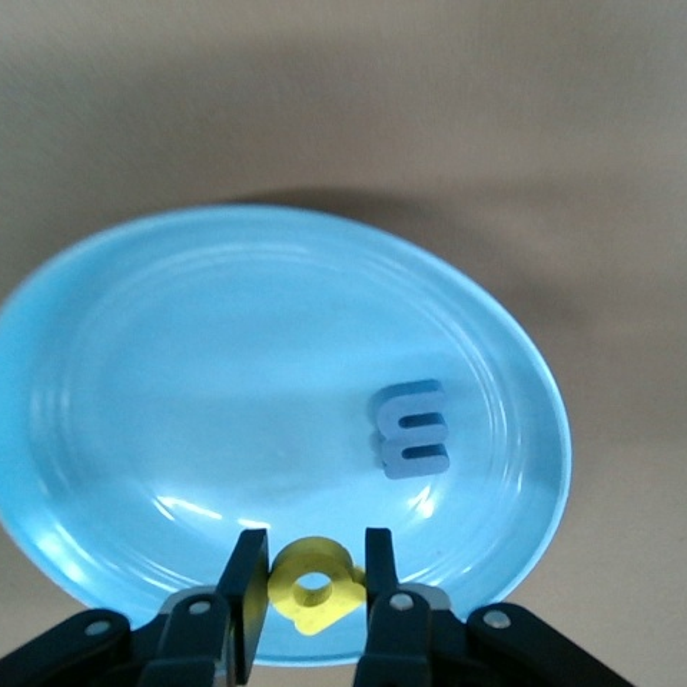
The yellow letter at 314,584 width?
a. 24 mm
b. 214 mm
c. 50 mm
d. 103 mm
a
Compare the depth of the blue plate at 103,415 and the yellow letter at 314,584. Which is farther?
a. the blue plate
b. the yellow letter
a
